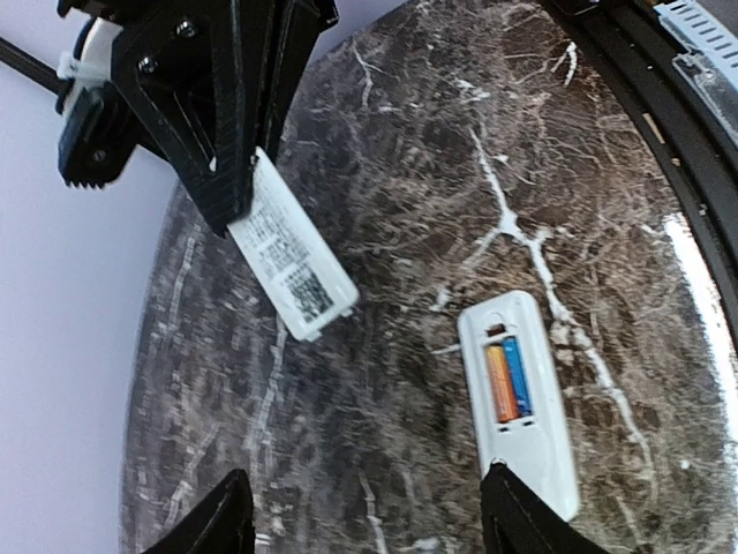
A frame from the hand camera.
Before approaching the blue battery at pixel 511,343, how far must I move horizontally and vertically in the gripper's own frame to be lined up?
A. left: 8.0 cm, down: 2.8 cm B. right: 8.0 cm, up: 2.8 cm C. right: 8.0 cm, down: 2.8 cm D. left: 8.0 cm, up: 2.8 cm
C
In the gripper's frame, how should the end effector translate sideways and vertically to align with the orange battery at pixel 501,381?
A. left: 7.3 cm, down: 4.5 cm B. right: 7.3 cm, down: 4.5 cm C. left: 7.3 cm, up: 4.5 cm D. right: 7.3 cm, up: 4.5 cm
B
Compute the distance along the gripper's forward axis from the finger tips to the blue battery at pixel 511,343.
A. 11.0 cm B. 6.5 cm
A
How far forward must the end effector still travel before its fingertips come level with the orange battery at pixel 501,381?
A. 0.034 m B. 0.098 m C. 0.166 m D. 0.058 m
B
